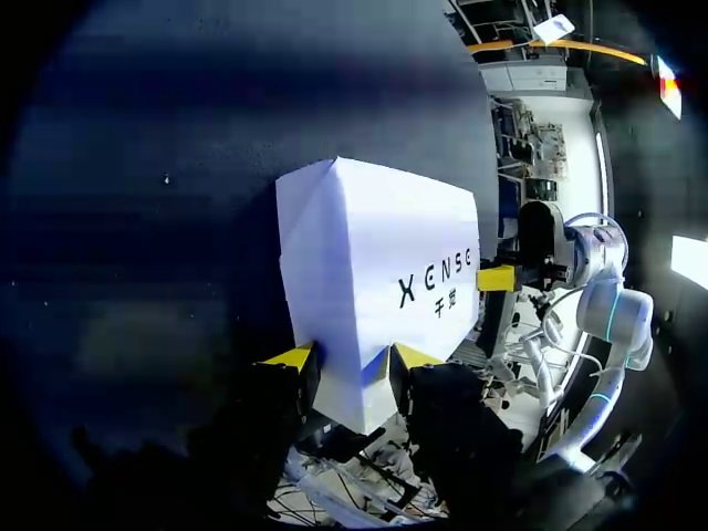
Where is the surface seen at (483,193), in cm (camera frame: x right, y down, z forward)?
(27.0, -14.2, 42.7)

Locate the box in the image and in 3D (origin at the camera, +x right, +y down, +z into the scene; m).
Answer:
(376, 278), at (0.009, 0.008, 0.104)

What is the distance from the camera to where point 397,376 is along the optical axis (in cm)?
9.7

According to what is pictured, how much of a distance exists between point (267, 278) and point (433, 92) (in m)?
0.287

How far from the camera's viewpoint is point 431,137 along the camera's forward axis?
0.746 ft

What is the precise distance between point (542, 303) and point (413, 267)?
1.483 metres

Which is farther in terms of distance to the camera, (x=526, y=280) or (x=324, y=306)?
(x=526, y=280)

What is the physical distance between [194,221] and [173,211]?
0.011 m

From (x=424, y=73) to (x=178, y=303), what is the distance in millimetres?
323

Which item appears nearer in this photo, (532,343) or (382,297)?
(382,297)

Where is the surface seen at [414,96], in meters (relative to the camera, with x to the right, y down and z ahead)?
(0.061, -0.171, 0.195)

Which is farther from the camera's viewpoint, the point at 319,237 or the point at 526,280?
the point at 526,280

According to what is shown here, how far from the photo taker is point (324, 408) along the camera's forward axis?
0.390ft

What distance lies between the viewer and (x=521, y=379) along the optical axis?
1.224 m

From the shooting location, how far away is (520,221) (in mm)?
250

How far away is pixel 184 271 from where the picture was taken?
8.0cm

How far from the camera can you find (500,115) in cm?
309.7

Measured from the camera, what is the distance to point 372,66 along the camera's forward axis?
14.6cm
